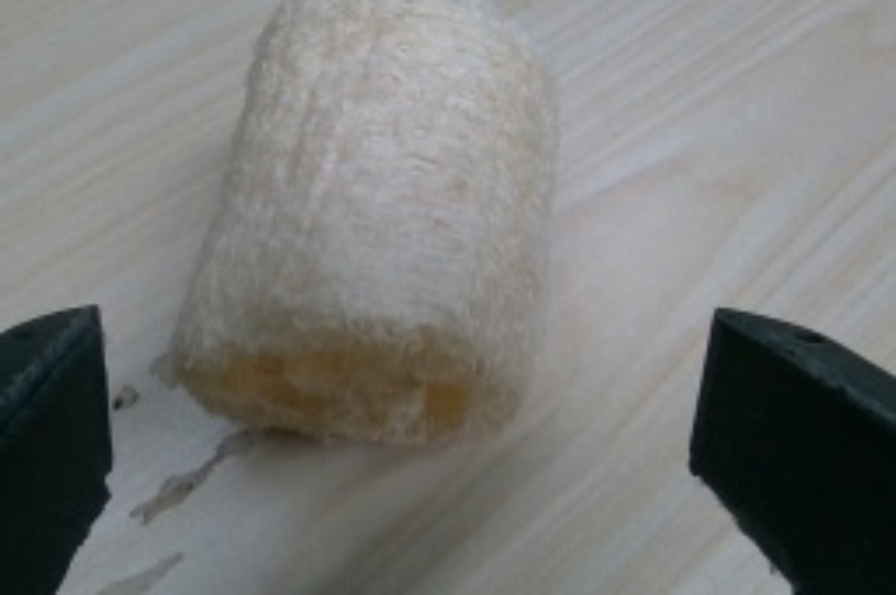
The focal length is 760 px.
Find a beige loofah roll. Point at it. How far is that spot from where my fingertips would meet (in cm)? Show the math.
Where the fingertips would meet: pixel (401, 351), depth ~ 11.4 cm
Beige loofah roll: pixel (365, 309), depth ~ 10.4 cm
Forward = object depth - fingertip depth = 10.4 - 11.4 = -1.0 cm
Right of the fingertips ~ -0.6 cm
Down from the fingertips ~ -0.6 cm
Distance = sqrt(forward**2 + right**2 + down**2) = sqrt((-1.0)**2 + (-0.6)**2 + (-0.6)**2) = 1.3 cm
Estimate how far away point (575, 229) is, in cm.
18.2
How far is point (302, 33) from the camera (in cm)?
13.7
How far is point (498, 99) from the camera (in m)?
0.131
